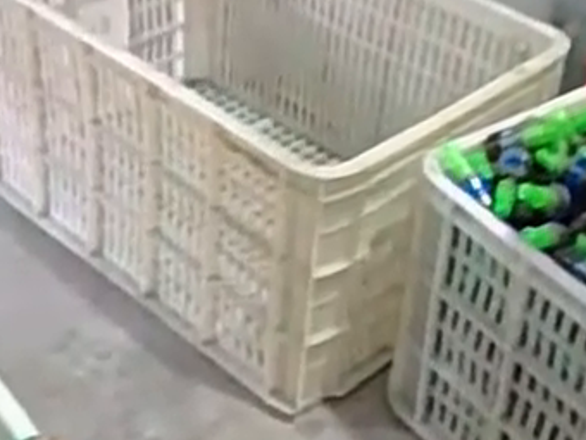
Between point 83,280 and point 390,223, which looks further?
point 83,280

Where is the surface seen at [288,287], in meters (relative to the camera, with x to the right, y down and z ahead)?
(-0.004, 0.064, 1.131)

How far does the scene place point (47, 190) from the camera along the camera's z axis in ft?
4.689

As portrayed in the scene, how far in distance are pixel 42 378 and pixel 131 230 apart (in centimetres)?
19.5

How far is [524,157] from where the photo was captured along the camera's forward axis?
1.049 m

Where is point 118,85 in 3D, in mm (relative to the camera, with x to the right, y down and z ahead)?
(-180, -139, 1221)

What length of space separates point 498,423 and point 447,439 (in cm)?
9.0

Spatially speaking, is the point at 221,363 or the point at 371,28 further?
the point at 371,28

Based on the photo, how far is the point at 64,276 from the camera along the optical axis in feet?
4.408

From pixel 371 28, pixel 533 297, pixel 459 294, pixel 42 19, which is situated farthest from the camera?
pixel 371 28

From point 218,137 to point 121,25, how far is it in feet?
1.850

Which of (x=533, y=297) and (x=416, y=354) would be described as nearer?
(x=533, y=297)

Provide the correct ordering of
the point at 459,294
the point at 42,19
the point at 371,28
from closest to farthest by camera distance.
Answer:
1. the point at 459,294
2. the point at 42,19
3. the point at 371,28

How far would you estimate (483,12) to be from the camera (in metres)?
1.360

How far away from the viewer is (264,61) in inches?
65.27

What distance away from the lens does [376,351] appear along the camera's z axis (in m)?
1.279

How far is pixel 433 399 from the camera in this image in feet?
3.886

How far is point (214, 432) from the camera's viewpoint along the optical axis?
1.198 m

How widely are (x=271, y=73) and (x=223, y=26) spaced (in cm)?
12.3

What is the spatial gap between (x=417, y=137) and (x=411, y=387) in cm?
27.0

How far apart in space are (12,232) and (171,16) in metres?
0.462

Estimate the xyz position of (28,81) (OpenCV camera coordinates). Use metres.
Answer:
(-0.303, -0.158, 1.356)

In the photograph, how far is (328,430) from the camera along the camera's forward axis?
1.217m
